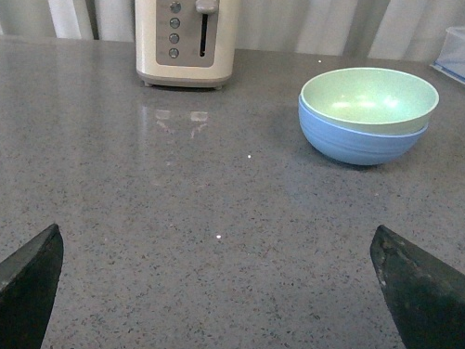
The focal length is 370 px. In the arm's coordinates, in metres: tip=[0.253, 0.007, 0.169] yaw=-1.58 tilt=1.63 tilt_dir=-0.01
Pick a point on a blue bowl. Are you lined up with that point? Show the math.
Blue bowl: pixel (349, 146)
Where the gripper would land if lowered vertically: below the image
Gap right in the image ~ 0.169 m
Gap up in the image ~ 0.264 m
Image right, in the arm's axes = (cos(yaw), sin(yaw)) = (cos(-1.58), sin(-1.58)) = (-0.009, -1.000)
Image up, in the arm's axes = (-sin(yaw), cos(yaw)) = (1.000, -0.009)
Move = gap right * image right + gap up * image up = 0.169 * (-0.009, -1.000) + 0.264 * (1.000, -0.009) = (0.262, -0.171) m
Goal = tip + move = (0.253, 0.007) + (0.262, -0.171) = (0.515, -0.164) m
Distance to move = sqrt(0.262**2 + (-0.171)**2) = 0.313 m
Lined up (within 0.02 m)? 0.313 >= 0.02, so no
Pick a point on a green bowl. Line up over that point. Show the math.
Green bowl: pixel (381, 101)
Where the gripper would land if lowered vertically: below the image
Gap right in the image ~ 0.238 m
Gap up in the image ~ 0.346 m
Image right, in the arm's axes = (cos(yaw), sin(yaw)) = (cos(-1.58), sin(-1.58)) = (-0.009, -1.000)
Image up, in the arm's axes = (-sin(yaw), cos(yaw)) = (1.000, -0.009)
Move = gap right * image right + gap up * image up = 0.238 * (-0.009, -1.000) + 0.346 * (1.000, -0.009) = (0.344, -0.241) m
Goal = tip + move = (0.253, 0.007) + (0.344, -0.241) = (0.597, -0.234) m
Distance to move = sqrt(0.344**2 + (-0.241)**2) = 0.420 m
Lined up before the move (within 0.02 m)? 0.420 >= 0.02, so no
